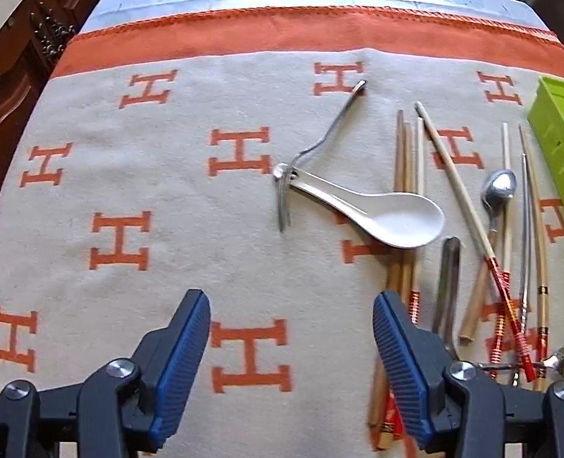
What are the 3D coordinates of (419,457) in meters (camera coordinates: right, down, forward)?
(0.081, 0.138, 0.179)

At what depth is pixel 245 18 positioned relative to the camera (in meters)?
0.352

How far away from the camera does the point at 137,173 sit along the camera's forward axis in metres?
0.265

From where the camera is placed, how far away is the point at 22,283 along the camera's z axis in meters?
0.225

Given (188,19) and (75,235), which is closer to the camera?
(75,235)

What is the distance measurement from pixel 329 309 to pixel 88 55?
360 millimetres

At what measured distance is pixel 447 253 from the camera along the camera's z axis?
22.4cm

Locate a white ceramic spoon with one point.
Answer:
(378, 213)

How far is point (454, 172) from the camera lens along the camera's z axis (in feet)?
0.852

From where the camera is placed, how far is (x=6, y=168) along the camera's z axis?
14.33 inches

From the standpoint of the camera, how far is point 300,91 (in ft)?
0.989

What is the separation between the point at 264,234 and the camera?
244mm

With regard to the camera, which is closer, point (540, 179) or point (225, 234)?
point (225, 234)

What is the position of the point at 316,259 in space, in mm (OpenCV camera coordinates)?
(22, 20, 236)

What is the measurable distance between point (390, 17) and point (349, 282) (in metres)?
0.311

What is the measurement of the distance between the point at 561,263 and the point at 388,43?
26.8cm

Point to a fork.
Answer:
[327, 135]

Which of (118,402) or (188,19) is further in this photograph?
(188,19)

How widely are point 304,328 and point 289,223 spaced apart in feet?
0.233
